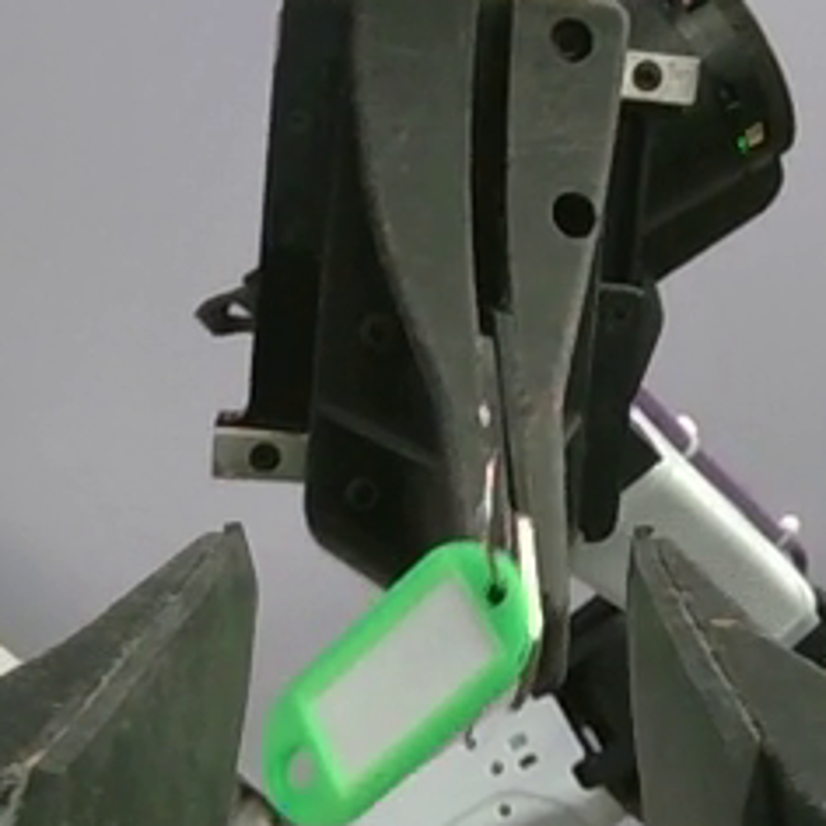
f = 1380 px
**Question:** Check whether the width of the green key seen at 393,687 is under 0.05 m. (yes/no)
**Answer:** Yes.

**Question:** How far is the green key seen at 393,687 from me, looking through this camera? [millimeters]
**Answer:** Looks like 180 mm.

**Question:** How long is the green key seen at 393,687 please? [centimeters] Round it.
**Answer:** close to 5 cm

